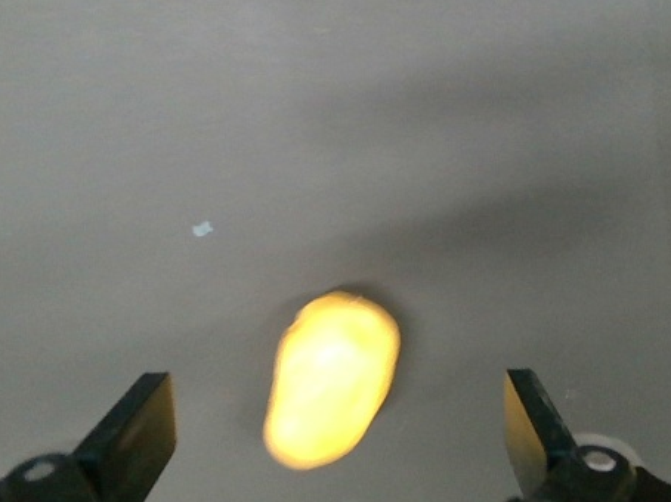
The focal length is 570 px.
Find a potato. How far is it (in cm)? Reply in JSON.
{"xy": [331, 380], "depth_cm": 28.7}
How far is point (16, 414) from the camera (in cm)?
33.1
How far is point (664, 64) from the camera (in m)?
0.29
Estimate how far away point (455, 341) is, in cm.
33.3
